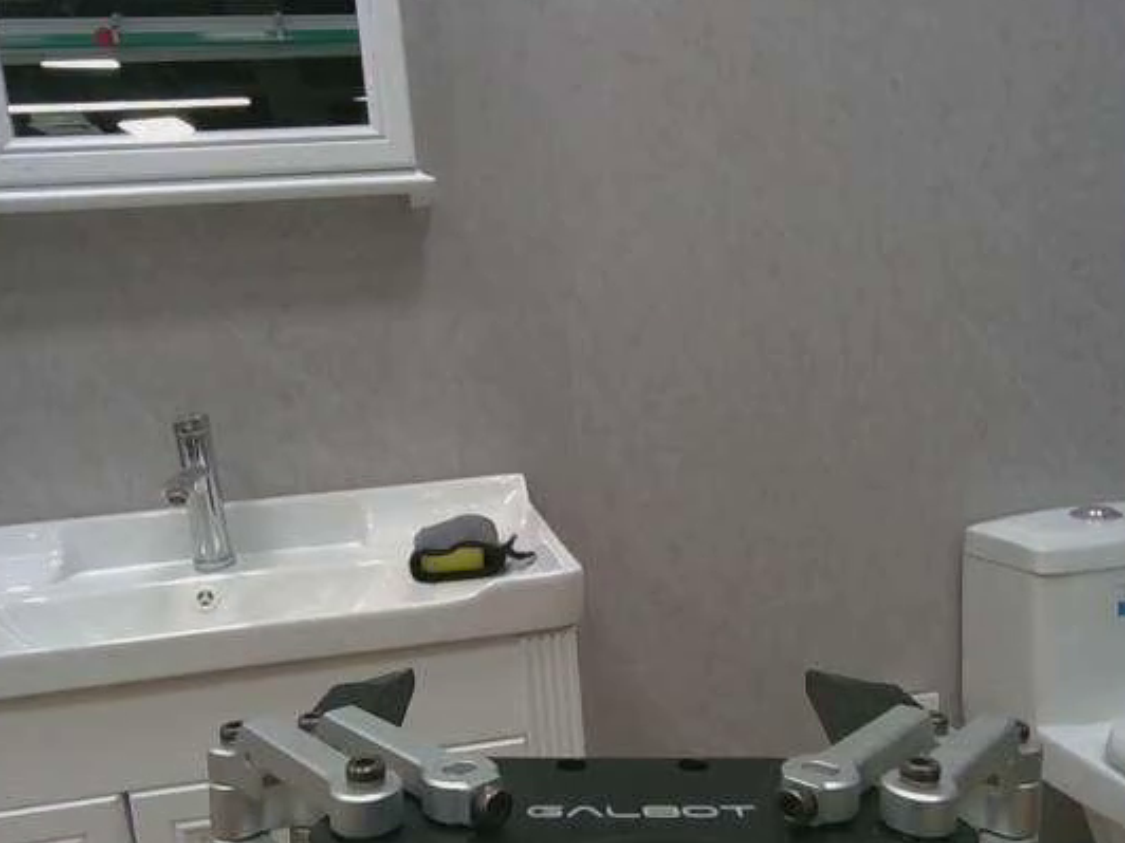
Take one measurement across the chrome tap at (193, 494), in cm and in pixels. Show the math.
Real size ≈ 19.4 cm
Opposite edges: (179, 418), (209, 572)
Apparent size = √((209 - 179)² + (572 - 418)²) = 157 px
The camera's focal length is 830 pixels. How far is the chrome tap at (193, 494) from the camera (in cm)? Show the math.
Depth = focal length × real size / apparent size = 830 × 19.4 / 157 = 102.6 cm
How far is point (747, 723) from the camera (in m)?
1.28
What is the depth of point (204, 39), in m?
0.93
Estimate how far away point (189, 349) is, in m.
1.06
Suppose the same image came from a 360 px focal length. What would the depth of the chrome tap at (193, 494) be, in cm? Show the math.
Depth = focal length × real size / apparent size = 360 × 19.4 / 157 = 44.5 cm
